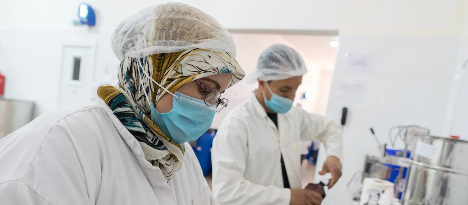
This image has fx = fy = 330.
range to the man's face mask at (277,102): 1219 mm.
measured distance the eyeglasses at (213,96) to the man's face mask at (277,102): 548 mm.
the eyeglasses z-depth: 711 mm.
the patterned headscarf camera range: 642 mm.
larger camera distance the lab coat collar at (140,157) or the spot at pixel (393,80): The spot at pixel (393,80).
